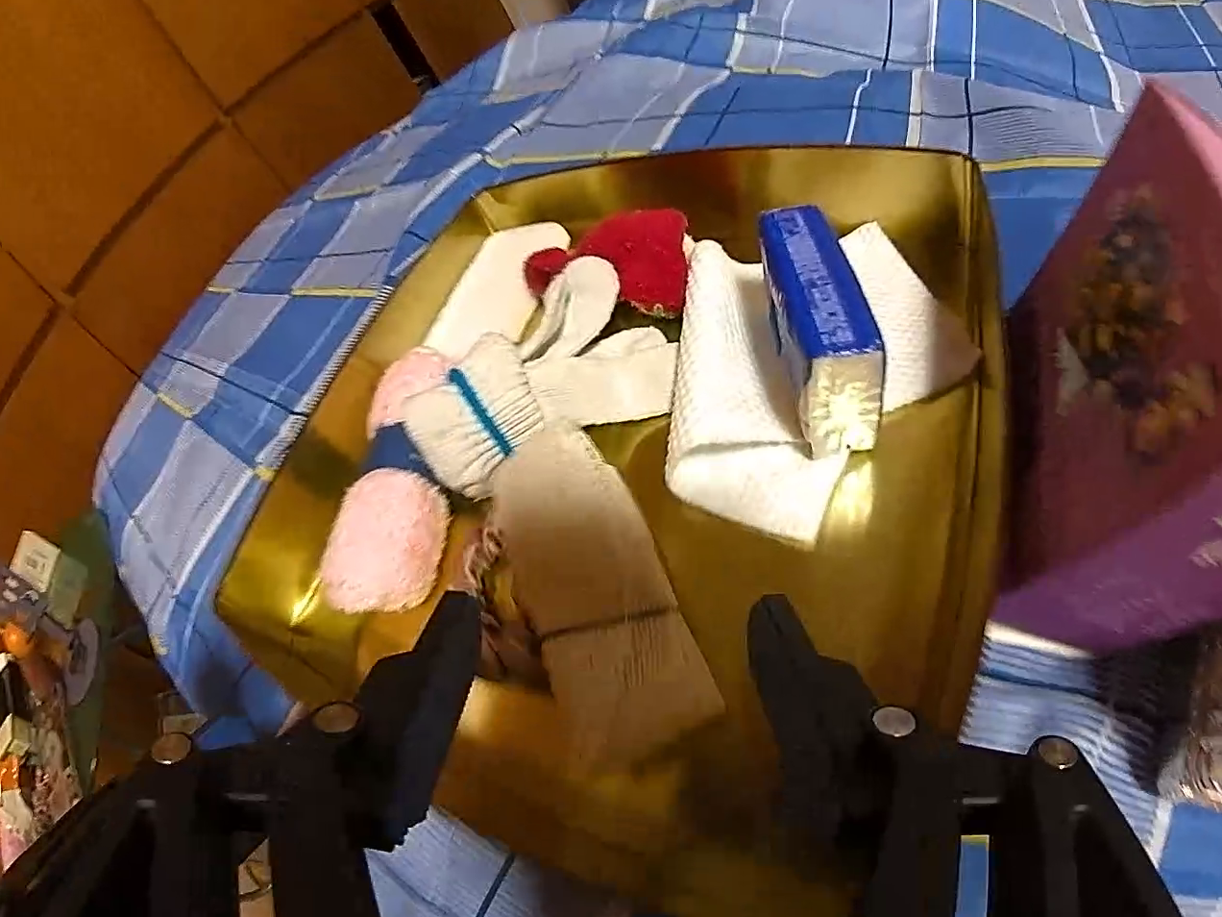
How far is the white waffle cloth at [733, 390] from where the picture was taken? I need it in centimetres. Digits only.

20.5

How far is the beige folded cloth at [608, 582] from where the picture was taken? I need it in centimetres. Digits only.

18.4

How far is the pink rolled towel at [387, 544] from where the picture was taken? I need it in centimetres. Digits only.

21.9

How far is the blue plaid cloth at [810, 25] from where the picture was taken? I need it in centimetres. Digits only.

40.6

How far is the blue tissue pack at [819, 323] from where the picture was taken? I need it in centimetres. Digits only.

16.0

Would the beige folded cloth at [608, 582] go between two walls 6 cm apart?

yep

